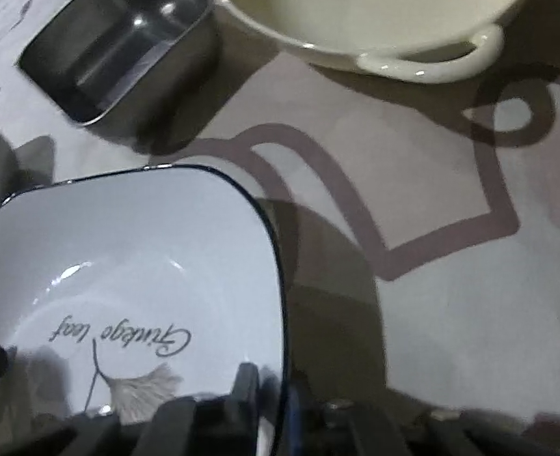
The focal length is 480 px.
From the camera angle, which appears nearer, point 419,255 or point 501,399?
point 501,399

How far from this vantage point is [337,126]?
0.779 feet

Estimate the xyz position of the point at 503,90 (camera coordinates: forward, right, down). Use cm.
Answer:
(21.8, 11.2, -7.1)

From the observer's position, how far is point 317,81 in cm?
25.3

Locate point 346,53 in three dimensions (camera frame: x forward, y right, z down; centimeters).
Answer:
(19.2, 2.8, -7.3)

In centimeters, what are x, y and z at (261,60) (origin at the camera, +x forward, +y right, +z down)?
(27.2, -1.1, -9.8)

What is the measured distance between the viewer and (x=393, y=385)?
18.1cm

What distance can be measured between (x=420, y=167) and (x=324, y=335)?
0.088 meters

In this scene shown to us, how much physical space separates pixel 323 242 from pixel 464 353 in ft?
0.256

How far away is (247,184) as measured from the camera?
24.0 centimetres

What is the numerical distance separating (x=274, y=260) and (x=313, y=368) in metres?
0.068

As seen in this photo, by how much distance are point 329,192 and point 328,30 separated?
0.357 ft

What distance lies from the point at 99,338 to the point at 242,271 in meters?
0.077

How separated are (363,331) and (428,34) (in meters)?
0.166

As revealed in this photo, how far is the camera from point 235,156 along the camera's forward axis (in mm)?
249

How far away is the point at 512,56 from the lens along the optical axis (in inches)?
8.82

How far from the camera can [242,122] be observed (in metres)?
0.257

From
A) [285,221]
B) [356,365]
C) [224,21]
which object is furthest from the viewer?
[224,21]

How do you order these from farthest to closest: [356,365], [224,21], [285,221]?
1. [224,21]
2. [285,221]
3. [356,365]

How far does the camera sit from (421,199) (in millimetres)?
209

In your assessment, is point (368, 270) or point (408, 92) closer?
point (368, 270)

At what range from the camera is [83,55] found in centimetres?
31.8

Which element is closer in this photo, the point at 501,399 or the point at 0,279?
the point at 501,399
